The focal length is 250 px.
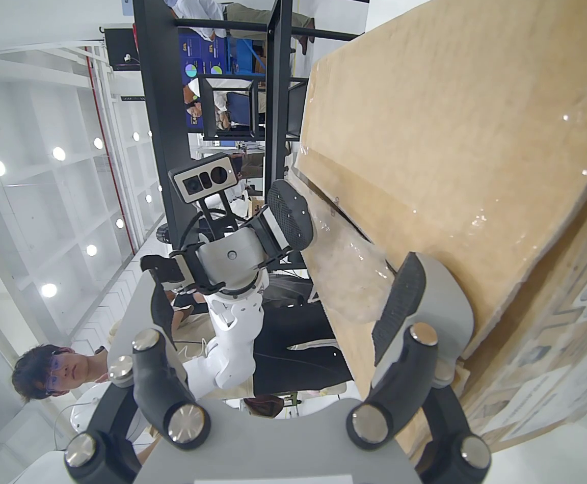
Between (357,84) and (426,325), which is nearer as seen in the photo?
(426,325)

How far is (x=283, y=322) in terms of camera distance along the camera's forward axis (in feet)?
2.810

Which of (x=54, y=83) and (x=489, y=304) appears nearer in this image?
(x=489, y=304)

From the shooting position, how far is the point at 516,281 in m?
0.067

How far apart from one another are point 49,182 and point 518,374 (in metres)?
5.093

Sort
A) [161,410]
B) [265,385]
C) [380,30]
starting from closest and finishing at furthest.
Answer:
[161,410], [380,30], [265,385]

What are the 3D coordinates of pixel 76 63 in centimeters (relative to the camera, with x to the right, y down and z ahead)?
(-364.9, -299.2, 376.6)

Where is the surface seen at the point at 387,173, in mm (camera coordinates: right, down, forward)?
(51, -36, 135)

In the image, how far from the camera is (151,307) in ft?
0.291

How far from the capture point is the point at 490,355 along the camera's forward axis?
0.079 m

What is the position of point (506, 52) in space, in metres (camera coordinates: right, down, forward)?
(0.065, -0.058, 0.069)

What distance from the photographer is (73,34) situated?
9.276ft

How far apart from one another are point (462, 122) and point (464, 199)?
0.029m

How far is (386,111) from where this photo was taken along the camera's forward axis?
13.4 centimetres

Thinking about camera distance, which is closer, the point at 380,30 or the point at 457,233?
the point at 457,233

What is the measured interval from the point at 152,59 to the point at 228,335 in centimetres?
66.1

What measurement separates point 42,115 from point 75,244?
2.001 metres

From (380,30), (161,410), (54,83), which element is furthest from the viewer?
(54,83)

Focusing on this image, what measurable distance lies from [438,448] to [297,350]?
840 millimetres

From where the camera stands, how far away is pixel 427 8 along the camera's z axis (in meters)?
0.100

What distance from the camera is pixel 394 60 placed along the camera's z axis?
0.127m

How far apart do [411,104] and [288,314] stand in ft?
2.779

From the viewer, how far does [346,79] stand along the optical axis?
184 millimetres
